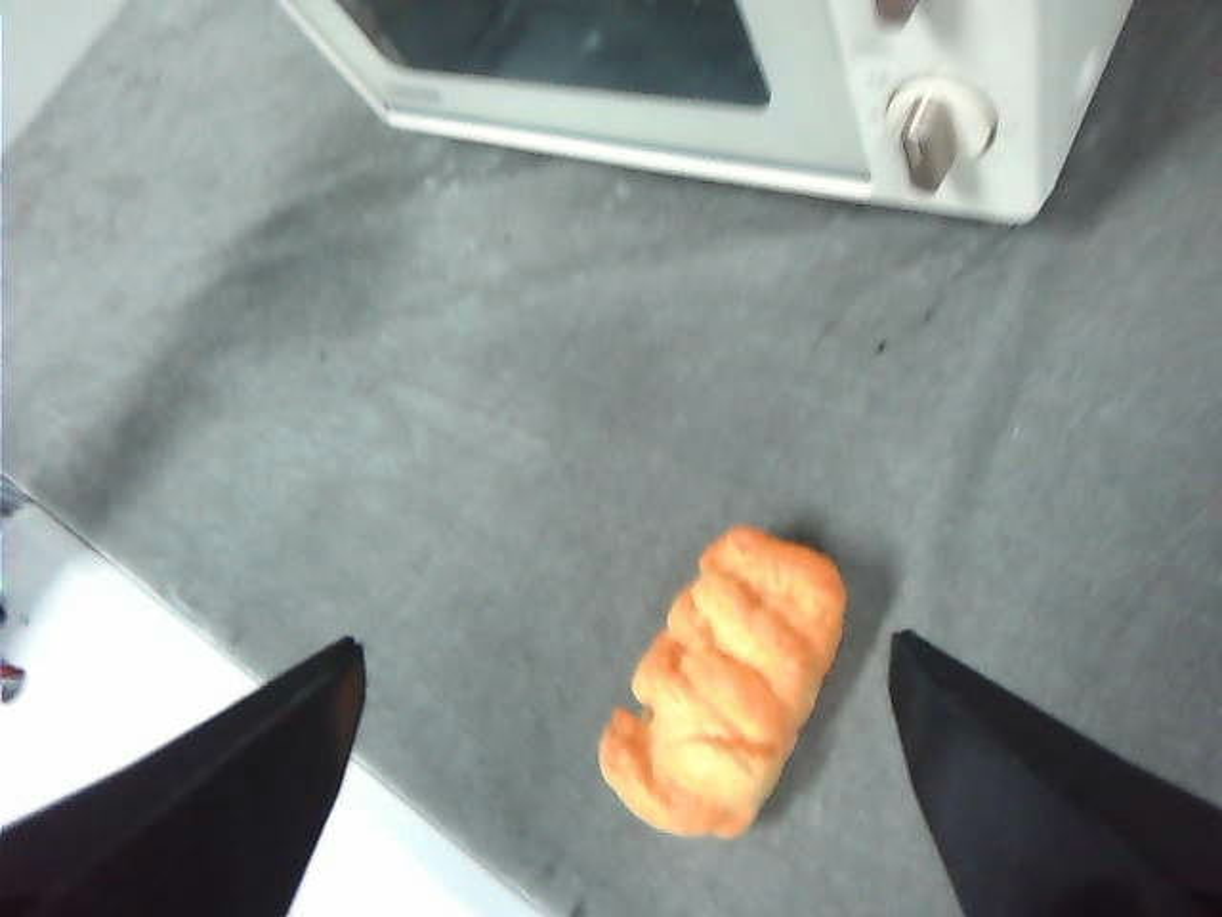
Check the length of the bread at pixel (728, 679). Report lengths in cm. roughly 10.2 centimetres
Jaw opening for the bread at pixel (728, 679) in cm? roughly 5.6 centimetres
